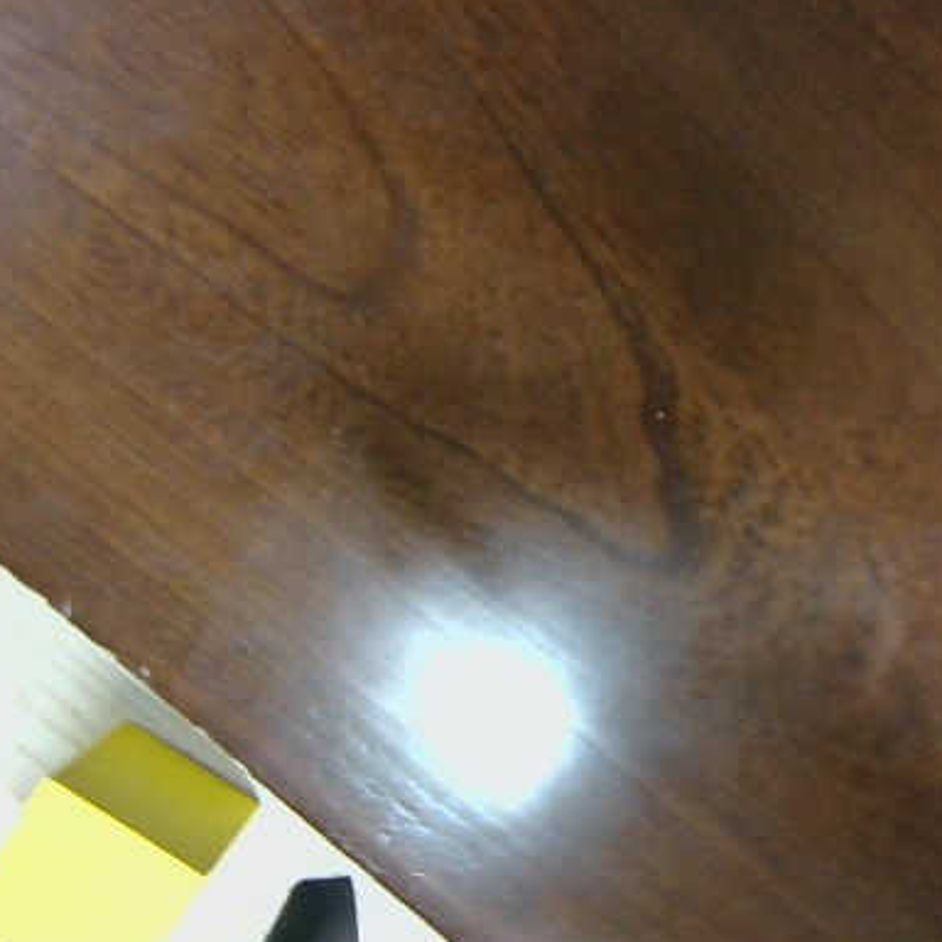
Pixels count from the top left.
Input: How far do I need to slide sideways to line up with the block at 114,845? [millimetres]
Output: For the block at 114,845: 141 mm to the left.
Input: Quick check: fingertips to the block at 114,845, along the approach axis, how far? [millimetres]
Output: Roughly 129 mm.
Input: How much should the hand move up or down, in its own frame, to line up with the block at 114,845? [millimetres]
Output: In the end effector's frame, the vertical correction needed to align with the block at 114,845 is 50 mm down.
